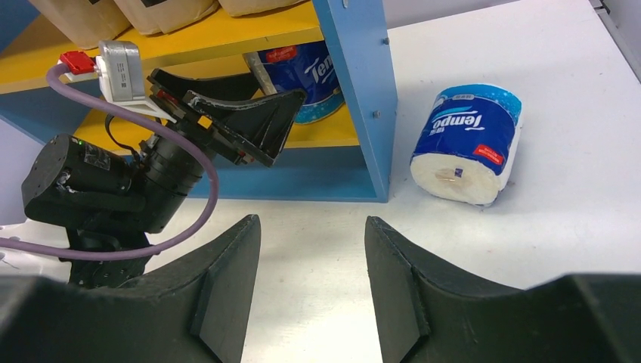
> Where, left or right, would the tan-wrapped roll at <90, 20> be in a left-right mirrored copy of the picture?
right
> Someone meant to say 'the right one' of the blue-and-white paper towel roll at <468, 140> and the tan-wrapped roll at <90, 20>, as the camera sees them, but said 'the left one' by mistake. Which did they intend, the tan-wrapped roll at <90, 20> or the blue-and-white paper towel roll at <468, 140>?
the blue-and-white paper towel roll
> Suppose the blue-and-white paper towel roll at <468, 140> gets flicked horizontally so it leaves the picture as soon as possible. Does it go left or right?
right
